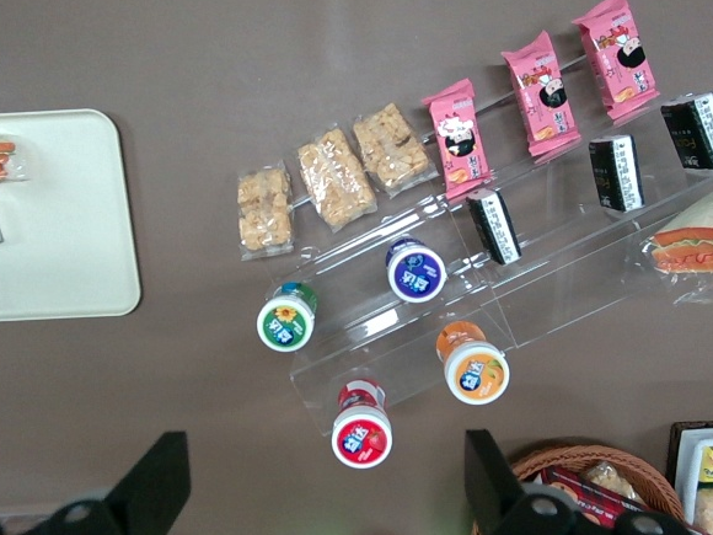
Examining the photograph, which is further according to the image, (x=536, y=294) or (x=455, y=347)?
(x=536, y=294)

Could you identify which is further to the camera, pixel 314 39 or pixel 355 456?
pixel 314 39

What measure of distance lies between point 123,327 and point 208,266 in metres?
0.150

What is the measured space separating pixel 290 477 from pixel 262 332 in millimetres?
328

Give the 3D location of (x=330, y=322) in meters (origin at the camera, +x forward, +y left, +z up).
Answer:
(0.646, 0.036, -0.075)

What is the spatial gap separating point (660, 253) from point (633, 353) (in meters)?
0.245

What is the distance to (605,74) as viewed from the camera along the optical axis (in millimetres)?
522

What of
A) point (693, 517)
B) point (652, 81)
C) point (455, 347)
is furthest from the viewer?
point (693, 517)

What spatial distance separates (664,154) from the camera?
1.923 ft

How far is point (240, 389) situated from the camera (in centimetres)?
66.6

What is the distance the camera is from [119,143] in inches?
23.81

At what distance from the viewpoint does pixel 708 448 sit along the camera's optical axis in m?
0.642

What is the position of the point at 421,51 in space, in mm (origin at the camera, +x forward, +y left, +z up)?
(580, -79, 265)

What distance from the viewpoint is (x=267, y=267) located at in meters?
0.633

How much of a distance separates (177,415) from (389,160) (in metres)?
0.461

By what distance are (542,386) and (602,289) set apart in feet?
0.517

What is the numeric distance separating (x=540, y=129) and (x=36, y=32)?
616 mm

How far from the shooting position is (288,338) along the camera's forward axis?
0.472m

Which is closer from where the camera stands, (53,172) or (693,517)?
(53,172)

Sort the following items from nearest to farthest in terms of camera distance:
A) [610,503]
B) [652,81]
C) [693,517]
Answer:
1. [652,81]
2. [610,503]
3. [693,517]

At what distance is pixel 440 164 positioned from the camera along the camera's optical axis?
1.937 feet

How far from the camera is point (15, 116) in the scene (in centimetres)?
59.4

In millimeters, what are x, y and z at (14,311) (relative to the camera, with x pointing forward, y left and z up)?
(645, 469, -61)
